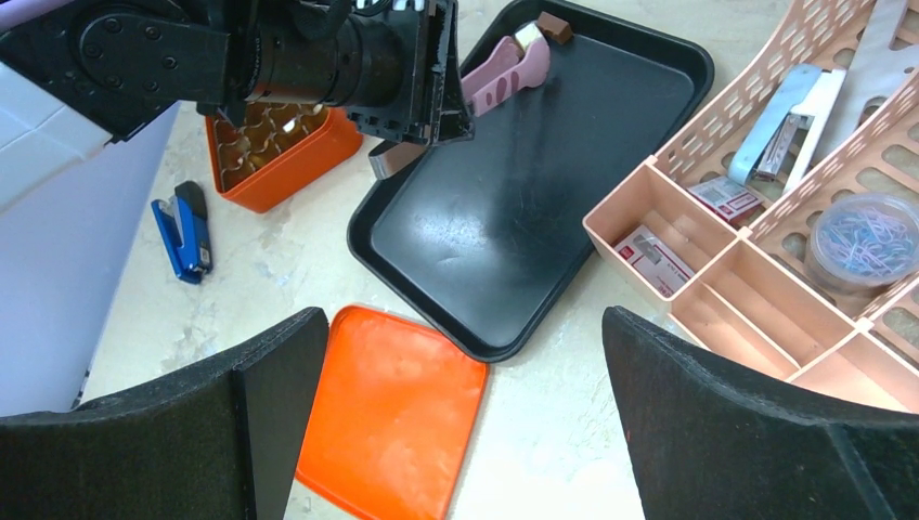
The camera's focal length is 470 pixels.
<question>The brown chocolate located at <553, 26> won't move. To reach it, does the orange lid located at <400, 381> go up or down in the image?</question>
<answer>Up.</answer>
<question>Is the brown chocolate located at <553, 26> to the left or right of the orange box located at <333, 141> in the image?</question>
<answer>Right.</answer>
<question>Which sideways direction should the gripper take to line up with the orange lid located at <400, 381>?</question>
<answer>Left.</answer>
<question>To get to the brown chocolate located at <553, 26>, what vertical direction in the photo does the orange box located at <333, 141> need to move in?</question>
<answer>Up.</answer>
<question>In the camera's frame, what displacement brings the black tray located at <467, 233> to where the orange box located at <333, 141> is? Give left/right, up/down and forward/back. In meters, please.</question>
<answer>Left: 0.155 m / up: 0.111 m / forward: 0.060 m.</answer>
